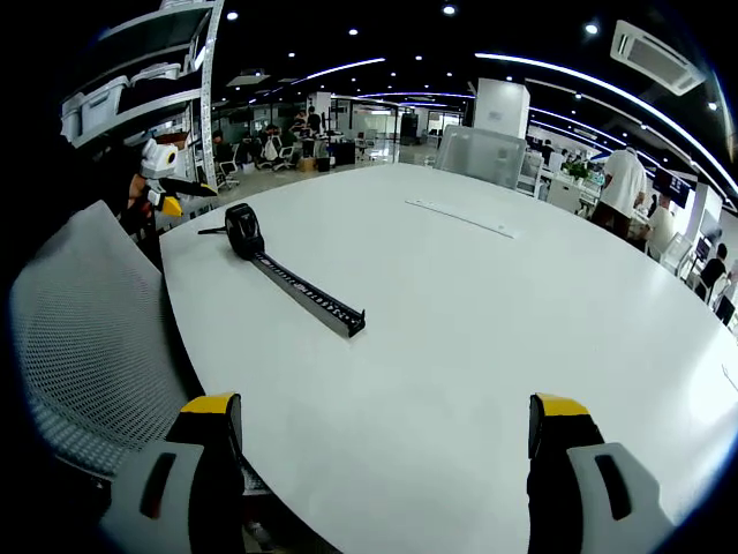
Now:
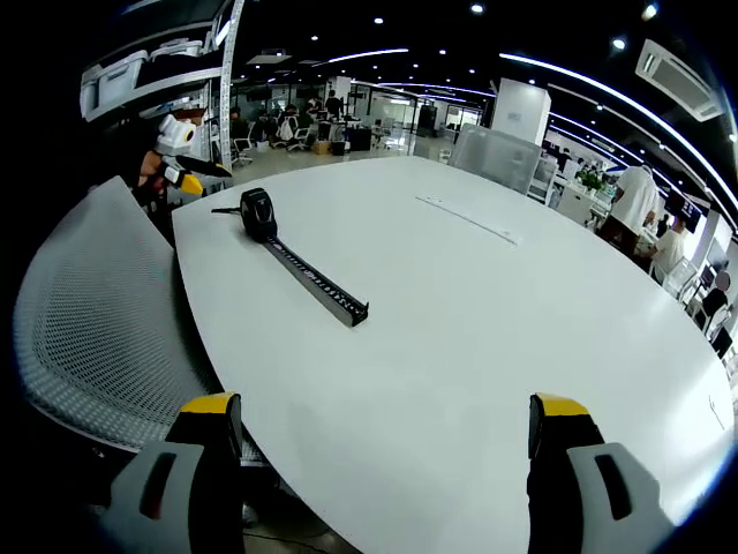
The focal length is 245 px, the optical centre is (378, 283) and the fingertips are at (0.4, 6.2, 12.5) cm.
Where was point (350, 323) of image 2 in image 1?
[346, 333]
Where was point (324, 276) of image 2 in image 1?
[315, 287]
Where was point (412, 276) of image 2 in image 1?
[407, 279]
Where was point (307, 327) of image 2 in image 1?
[301, 340]
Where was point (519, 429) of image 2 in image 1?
[523, 426]
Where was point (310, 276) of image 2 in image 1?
[301, 289]
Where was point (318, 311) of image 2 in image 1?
[312, 324]
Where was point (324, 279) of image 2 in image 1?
[316, 291]
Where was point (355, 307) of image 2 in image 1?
[351, 317]
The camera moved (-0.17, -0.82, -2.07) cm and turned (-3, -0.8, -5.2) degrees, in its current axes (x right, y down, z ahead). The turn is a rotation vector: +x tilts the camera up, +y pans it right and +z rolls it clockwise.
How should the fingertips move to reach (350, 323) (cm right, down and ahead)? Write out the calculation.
Same point in image 1: (346, 333)
Lens distortion: small
Without the rotation = (346, 333) rotated by (3, 0.8, 5.2) degrees = (346, 317)
Shift in y = 317 - 323 = -6 px, too small to triangulate
Depth by eye ≈ 27.7 cm
Right of the camera = (x - centre x) × depth / focal length = (350 - 378) × 27.7 / 245 = -3.2 cm
Down from the camera = (y - centre y) × depth / focal length = (323 - 283) × 27.7 / 245 = 4.5 cm
Offset = (right, down, depth) - fingertips = (-3.2, 4.5, 27.7) - (0.4, 6.2, 12.5) = (-3.6, -1.7, 15.2) cm
Between the fingers? no
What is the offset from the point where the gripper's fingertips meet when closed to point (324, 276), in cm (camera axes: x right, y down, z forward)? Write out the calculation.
Same point in image 1: (315, 287)
Lens distortion: small
Without the rotation = (315, 287) rotated by (3, 0.8, 5.2) degrees = (319, 269)
Shift in y = 269 - 276 = -7 px, too small to triangulate
Depth by eye ≈ 32.3 cm
Right of the camera = (x - centre x) × depth / focal length = (324 - 378) × 32.3 / 245 = -7.1 cm
Down from the camera = (y - centre y) × depth / focal length = (276 - 283) × 32.3 / 245 = -0.9 cm
Offset = (right, down, depth) - fingertips = (-7.1, -0.9, 32.3) - (0.4, 6.2, 12.5) = (-7.5, -7.1, 19.8) cm
Between the fingers? no
